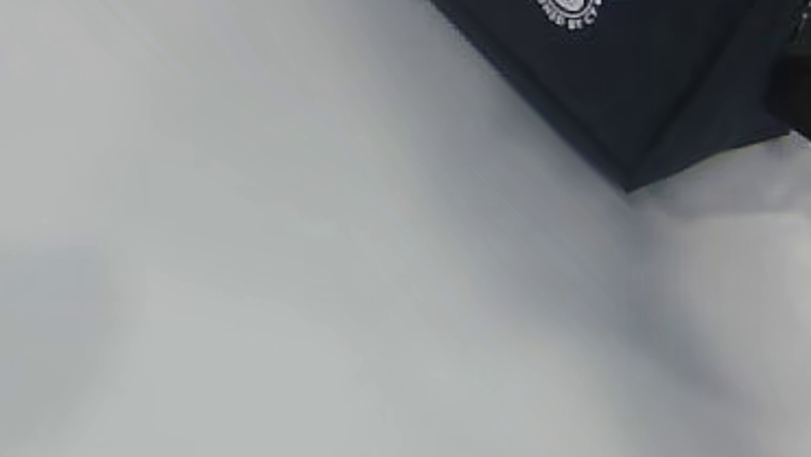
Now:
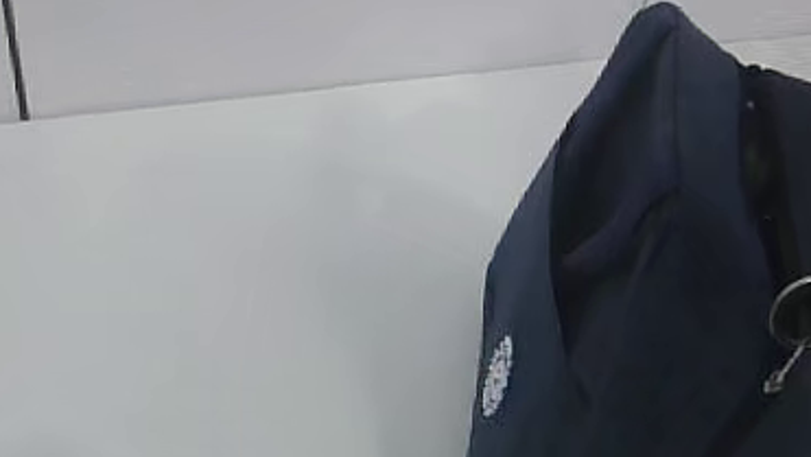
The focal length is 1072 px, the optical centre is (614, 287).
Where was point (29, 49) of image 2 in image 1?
out of view
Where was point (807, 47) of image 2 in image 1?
out of view
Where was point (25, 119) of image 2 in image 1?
out of view
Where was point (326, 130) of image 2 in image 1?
out of view
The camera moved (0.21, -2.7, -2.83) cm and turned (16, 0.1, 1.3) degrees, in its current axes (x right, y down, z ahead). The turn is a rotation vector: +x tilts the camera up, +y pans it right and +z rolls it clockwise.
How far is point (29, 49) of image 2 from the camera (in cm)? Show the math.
Match in image 1: out of view, so can't triangulate
Estimated depth ~ 55.8 cm
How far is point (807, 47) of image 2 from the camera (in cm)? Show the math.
Match in image 1: out of view, so can't triangulate
Estimated depth ~ 87.6 cm
